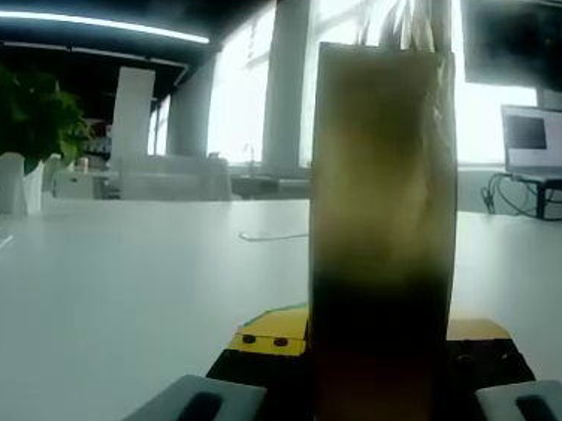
Prompt: I want to know how far the point at (x=97, y=132) is from the camera.
Response: around 5419 mm

Prompt: Please determine whether the tall brown cardboard mask box at (x=381, y=275) is closer to the camera than the point at (x=511, y=285).
Response: yes

Prompt: From the camera, how far is the point at (x=106, y=250)?
Response: around 408 mm

